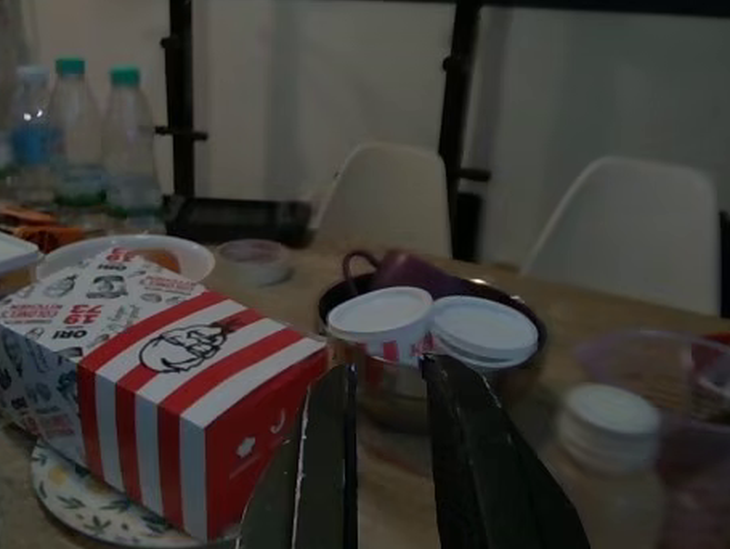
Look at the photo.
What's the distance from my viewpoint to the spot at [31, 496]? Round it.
Approx. 46 cm
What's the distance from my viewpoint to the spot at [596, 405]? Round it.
Approx. 33 cm
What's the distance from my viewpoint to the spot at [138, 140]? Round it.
Approx. 73 cm
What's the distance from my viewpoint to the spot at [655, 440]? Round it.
Approx. 32 cm
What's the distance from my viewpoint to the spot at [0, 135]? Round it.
Approx. 81 cm
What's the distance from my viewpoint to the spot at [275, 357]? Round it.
Approx. 46 cm
